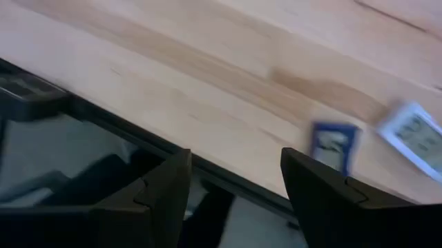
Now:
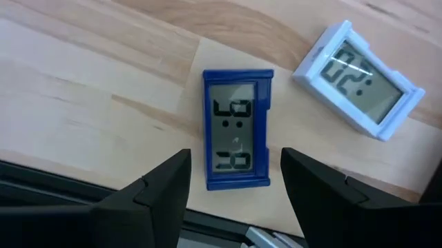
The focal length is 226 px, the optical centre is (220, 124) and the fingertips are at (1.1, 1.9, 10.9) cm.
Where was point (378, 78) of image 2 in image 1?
[440, 141]
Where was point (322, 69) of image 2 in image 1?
[396, 130]
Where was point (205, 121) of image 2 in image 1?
[310, 150]
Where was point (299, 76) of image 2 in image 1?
[378, 132]
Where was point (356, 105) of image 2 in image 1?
[419, 156]
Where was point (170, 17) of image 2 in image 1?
[299, 89]
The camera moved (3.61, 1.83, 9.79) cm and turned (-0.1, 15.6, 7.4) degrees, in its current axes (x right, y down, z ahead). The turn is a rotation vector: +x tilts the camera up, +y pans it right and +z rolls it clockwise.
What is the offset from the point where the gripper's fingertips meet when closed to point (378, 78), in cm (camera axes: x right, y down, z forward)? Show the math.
Same point in image 1: (440, 141)
Lens distortion: small
Corrected for the turn = (440, 141) rotated by (0.1, -15.6, -7.4) degrees = (344, 118)
Disparity in y = 118 - 78 = 40 px
Pixels from centre = 118 - 124 = -6 px
Depth = (focal length * move down - pixels from centre * move ahead) / disparity = (226 * 1.83 - (-6) * 9.79) / 40 = (413.58 - (-58.74)) / 40 = 472.32 / 40 = 11.8 cm
Right of the camera ≈ 8.4 cm
Down from the camera ≈ -2.4 cm
Offset = (right, down, depth) - fingertips = (8.4, -2.4, 11.8) - (1.1, 1.9, 10.9) = (7.3, -4.3, 0.9) cm
If I closed now, would that point be between the fingertips? no
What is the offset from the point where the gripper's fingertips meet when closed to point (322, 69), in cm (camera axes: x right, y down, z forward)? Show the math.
Same point in image 1: (396, 130)
Lens distortion: small
Corrected for the turn = (396, 130) rotated by (0.1, -15.6, -7.4) degrees = (312, 113)
Disparity in y = 113 - 69 = 44 px
Pixels from centre = 113 - 124 = -11 px
Depth = (focal length * move down - pixels from centre * move ahead) / disparity = (226 * 1.83 - (-11) * 9.79) / 44 = (413.58 - (-107.69)) / 44 = 521.27 / 44 = 11.8 cm
Right of the camera = (x - centre x) * depth / focal length = (322 - 220) * 11.8 / 226 = 5.3 cm
Down from the camera = (y - centre y) * depth / focal length = (69 - 124) * 11.8 / 226 = -2.9 cm
Offset = (right, down, depth) - fingertips = (5.3, -2.9, 11.8) - (1.1, 1.9, 10.9) = (4.2, -4.8, 0.9) cm
If I closed now, would that point be between the fingertips? no
